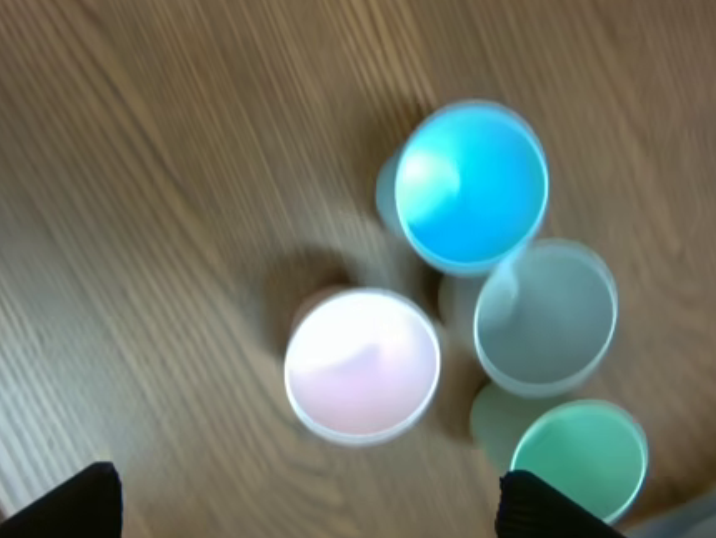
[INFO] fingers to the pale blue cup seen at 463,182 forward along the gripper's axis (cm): 24.6
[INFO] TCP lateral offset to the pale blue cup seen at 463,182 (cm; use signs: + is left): -8.8
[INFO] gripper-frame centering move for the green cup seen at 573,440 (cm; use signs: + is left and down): -16.4, 15.8
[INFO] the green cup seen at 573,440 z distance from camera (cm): 34.0
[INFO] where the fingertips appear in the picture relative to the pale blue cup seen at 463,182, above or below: below
